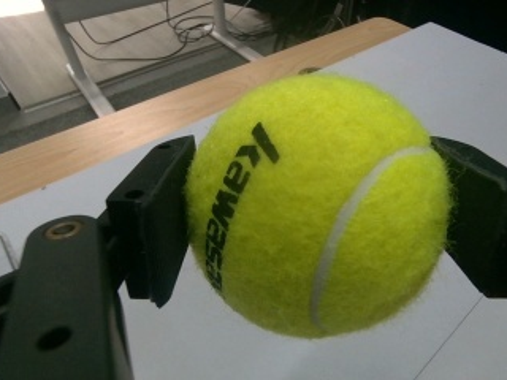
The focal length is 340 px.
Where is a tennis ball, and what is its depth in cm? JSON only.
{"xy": [317, 187], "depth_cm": 7.1}
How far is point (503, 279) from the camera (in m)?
0.082
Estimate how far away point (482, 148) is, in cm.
35.9
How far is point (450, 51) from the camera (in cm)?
50.1
